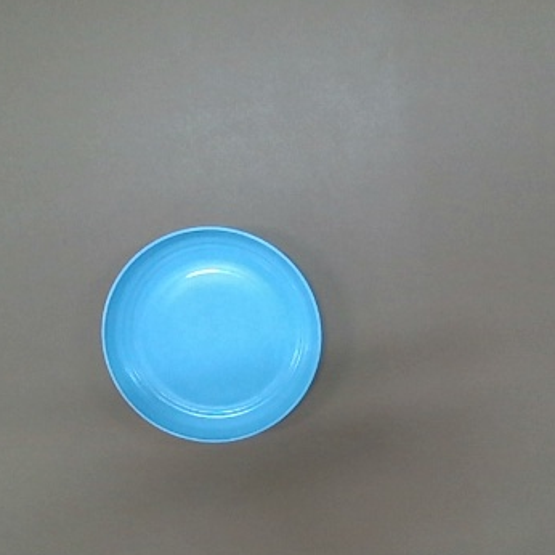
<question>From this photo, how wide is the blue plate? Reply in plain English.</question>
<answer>Measured across, the blue plate comes to 19.8 cm.</answer>
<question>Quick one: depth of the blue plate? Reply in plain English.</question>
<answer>The depth of the blue plate is 57.8 cm.</answer>
